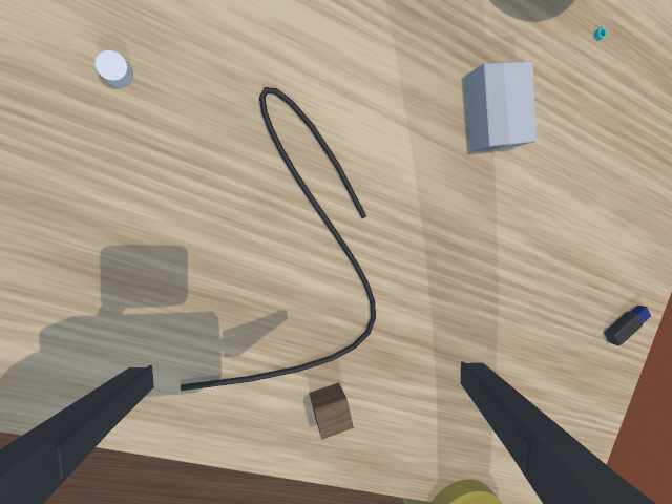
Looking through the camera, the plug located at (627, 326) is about 38.5 centimeters away.
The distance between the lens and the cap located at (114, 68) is 24.7 centimeters.
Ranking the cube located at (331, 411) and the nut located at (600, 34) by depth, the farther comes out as the nut.
